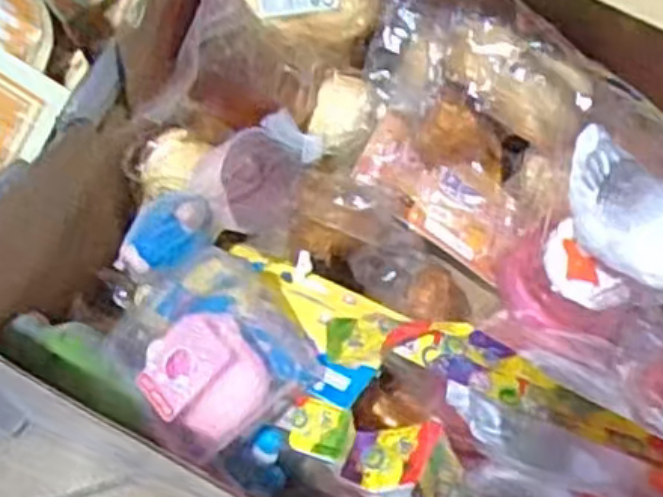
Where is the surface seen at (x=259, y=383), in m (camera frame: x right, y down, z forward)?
(-0.035, 0.067, 0.481)

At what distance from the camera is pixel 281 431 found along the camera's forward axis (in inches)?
20.49

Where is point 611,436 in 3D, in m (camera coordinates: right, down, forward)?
(0.108, 0.072, 0.362)

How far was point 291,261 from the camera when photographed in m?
0.550

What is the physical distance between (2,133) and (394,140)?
0.677 ft

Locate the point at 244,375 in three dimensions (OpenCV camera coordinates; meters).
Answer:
(-0.042, 0.063, 0.479)

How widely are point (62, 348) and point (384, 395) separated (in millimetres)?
171

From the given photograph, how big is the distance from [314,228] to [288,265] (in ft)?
0.101

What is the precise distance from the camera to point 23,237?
499 millimetres

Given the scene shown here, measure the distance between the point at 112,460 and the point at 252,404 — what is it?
138 mm

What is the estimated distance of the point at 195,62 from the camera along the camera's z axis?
509 mm

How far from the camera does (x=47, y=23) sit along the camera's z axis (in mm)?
469

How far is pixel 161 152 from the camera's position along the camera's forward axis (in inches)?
22.10

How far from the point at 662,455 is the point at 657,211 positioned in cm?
16.6

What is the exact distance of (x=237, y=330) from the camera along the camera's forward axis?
19.33 inches

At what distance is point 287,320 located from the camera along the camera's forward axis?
52.0 cm

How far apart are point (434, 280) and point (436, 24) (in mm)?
144

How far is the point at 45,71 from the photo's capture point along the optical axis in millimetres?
481
